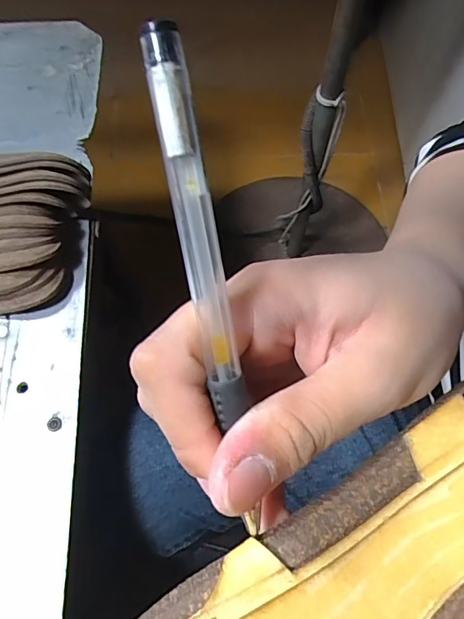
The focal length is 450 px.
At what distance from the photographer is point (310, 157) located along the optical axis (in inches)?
25.81

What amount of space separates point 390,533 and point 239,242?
0.823 meters

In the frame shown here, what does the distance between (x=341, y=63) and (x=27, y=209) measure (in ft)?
1.260

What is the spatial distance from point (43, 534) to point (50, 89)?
43.7cm

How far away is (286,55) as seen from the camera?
4.683 feet

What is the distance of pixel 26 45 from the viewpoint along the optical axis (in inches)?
20.26

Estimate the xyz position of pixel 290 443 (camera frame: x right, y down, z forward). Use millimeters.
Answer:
(15, 34, 116)

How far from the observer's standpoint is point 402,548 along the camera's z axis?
0.141 m

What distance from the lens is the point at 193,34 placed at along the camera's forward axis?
1068 millimetres

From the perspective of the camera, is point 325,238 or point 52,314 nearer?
point 52,314

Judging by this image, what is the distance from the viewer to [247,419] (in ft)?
0.386

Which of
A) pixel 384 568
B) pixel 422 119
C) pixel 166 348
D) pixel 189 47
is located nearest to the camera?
pixel 166 348

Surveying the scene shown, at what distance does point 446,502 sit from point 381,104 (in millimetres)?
1120

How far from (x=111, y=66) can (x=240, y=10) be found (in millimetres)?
347

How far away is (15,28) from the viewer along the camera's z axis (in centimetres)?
52.4

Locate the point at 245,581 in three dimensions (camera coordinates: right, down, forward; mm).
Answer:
(4, 76, 127)

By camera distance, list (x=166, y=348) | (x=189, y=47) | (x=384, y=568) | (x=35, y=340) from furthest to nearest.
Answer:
(x=189, y=47) > (x=35, y=340) > (x=384, y=568) > (x=166, y=348)

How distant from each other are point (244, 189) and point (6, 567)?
0.835m

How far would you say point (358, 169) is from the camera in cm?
107.9

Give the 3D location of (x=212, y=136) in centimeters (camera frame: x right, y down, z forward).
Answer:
(-4.9, -43.2, 113.1)

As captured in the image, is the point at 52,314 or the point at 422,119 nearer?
the point at 52,314

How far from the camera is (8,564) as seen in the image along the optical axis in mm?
311

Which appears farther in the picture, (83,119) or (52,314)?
(83,119)
